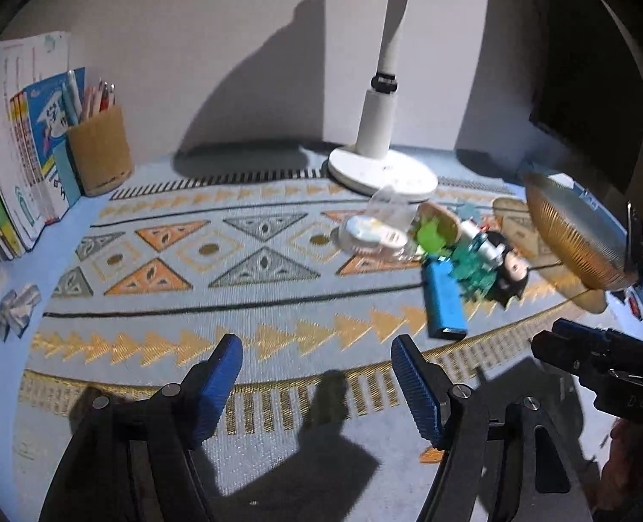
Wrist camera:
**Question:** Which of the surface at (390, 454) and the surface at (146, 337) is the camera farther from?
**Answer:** the surface at (146, 337)

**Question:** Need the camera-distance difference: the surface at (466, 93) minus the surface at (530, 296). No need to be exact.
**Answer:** 153 millimetres

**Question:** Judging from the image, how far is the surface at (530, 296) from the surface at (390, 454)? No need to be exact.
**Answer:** 221 millimetres

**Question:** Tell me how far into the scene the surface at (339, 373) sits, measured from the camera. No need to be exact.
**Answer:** 148 millimetres

